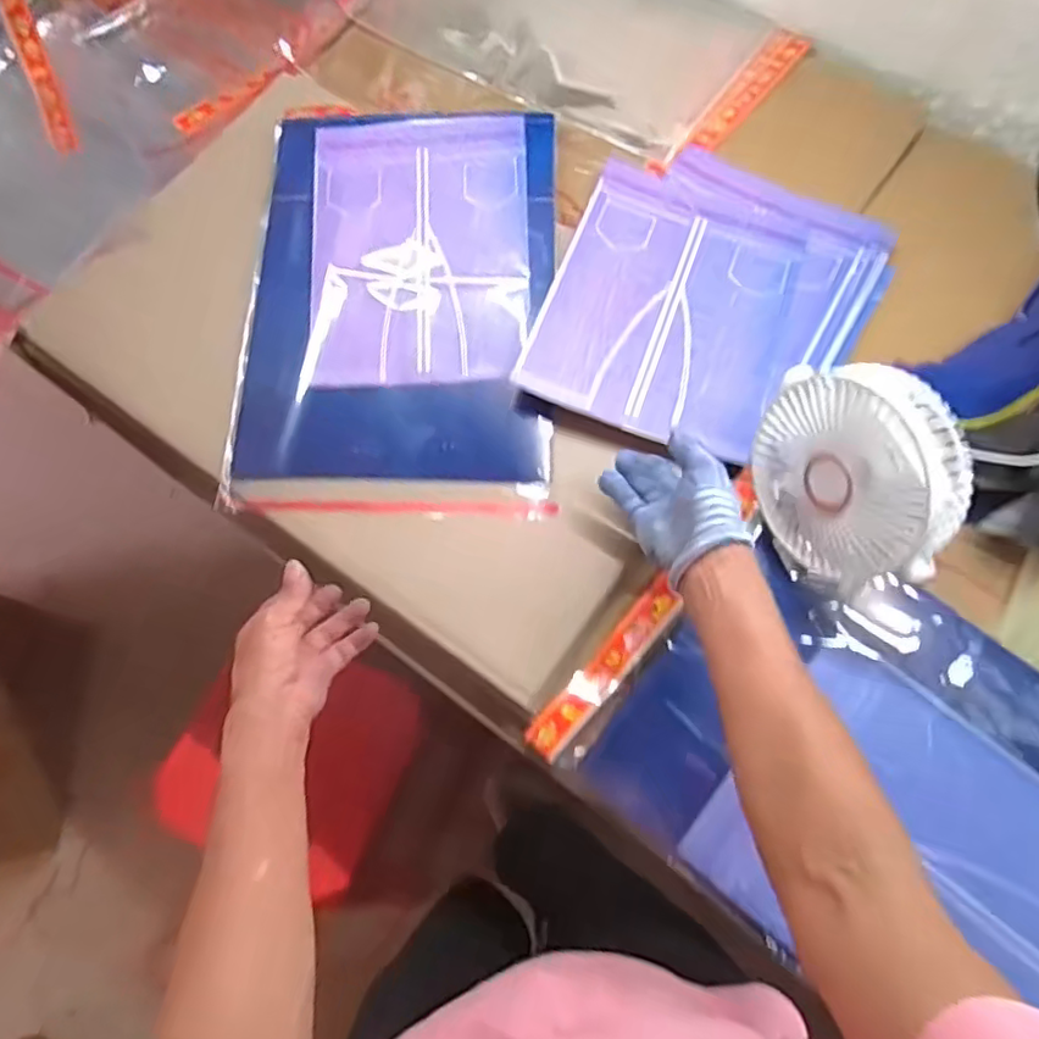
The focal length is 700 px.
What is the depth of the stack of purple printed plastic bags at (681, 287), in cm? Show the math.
Edges: (754, 175), (636, 445)
True size ≈ 27.6 cm
Apparent size = √((754 − 636)² + (445 − 175)²) = 295 px
Depth = focal length × true size ÷ apparent size = 700 × 27.6 ÷ 295 = 65.5 cm
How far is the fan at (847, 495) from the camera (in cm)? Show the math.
Edges: (852, 363), (852, 596)
True size ≈ 16.8 cm
Apparent size = 596 − 363 = 233 px
Depth = focal length × true size ÷ apparent size = 700 × 16.8 ÷ 233 = 50.5 cm
